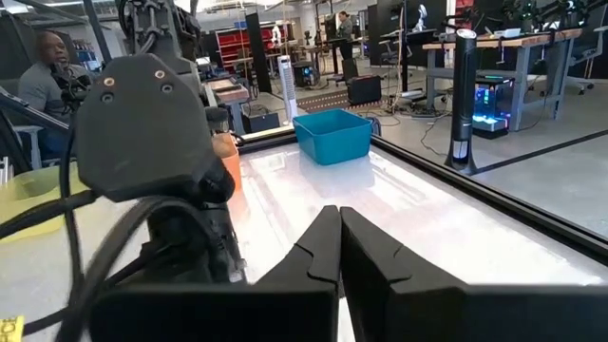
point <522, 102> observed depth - 2.849 metres
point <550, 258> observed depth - 0.313 metres
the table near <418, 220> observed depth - 0.402 metres
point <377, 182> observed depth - 0.516 metres
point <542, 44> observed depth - 2.702 metres
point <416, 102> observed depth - 4.119 metres
